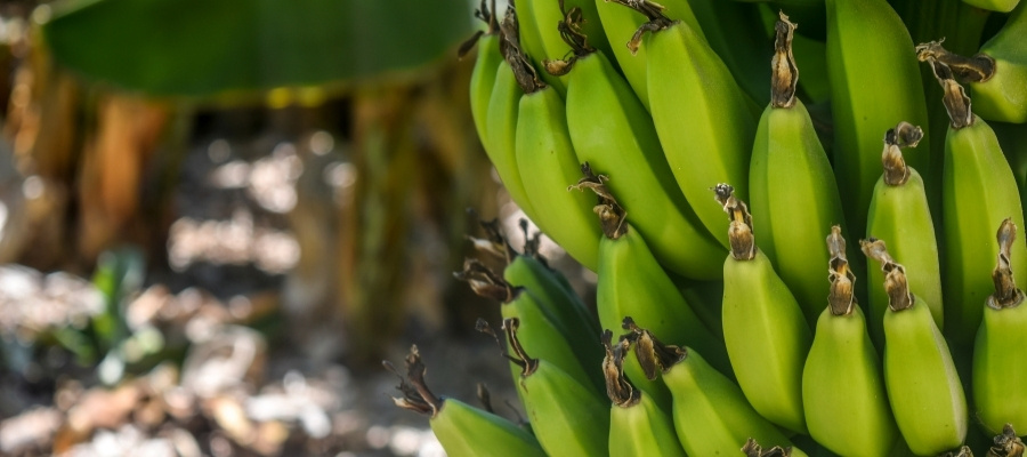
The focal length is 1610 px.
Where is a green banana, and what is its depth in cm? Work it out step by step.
Location: (792, 183)
Edge pixels: (781, 16), (806, 320)
Size in pixels = sqrt((806 - 781)^2 + (320 - 16)^2) = 305 px
Physical size ≈ 11.6 cm
Distance = focal length * physical size / size in pixels = 1610 * 11.6 / 305 = 61.2 cm
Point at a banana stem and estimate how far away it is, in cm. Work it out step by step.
Location: (783, 65)
Edge pixels: (783, 11), (783, 107)
Size in pixels = 107 - 11 = 96 px
Physical size ≈ 3.6 cm
Distance = focal length * physical size / size in pixels = 1610 * 3.6 / 96 = 60.4 cm
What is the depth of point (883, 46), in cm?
62.1
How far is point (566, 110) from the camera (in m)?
0.666
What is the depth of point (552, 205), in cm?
67.8
